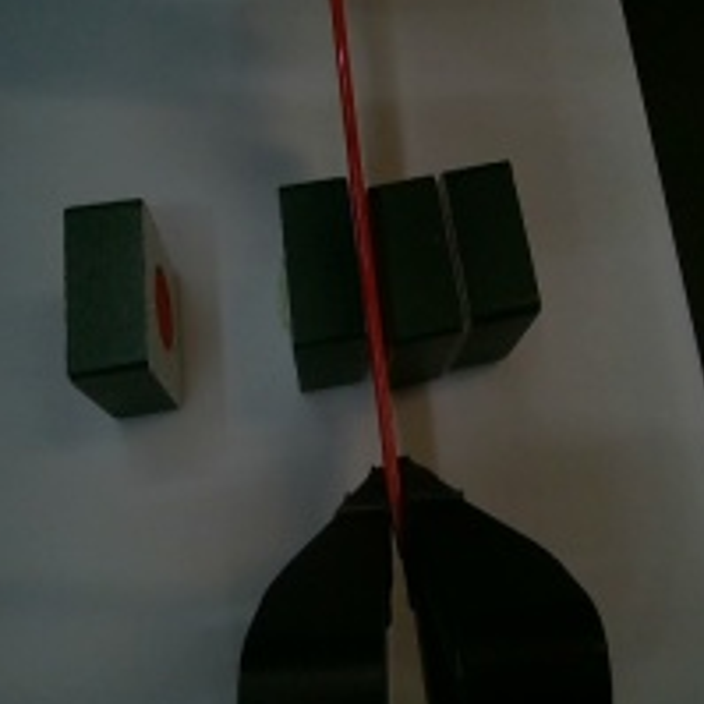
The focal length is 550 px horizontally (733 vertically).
<question>The spot at x=589, y=313 to the spot at x=206, y=235, how far?
A. 24 cm B. 13 cm</question>
<answer>B. 13 cm</answer>
<question>Can you tell if the spot at x=465, y=461 is more than 8 cm away from the camera?
A. Yes B. No</question>
<answer>A. Yes</answer>
<question>What's the z-distance of the spot at x=589, y=313 from the camera?
A. 12 cm B. 19 cm</question>
<answer>B. 19 cm</answer>
<question>What is the depth value of the spot at x=206, y=235?
A. 19 cm B. 9 cm</question>
<answer>A. 19 cm</answer>
<question>Estimate the real-world distance between the spot at x=465, y=461 and the spot at x=26, y=553.
A. 13 cm B. 73 cm C. 41 cm D. 23 cm</question>
<answer>A. 13 cm</answer>
<question>How far away does the spot at x=26, y=553 sit from the point where this was shot?
A. 16 cm B. 7 cm C. 11 cm</question>
<answer>A. 16 cm</answer>
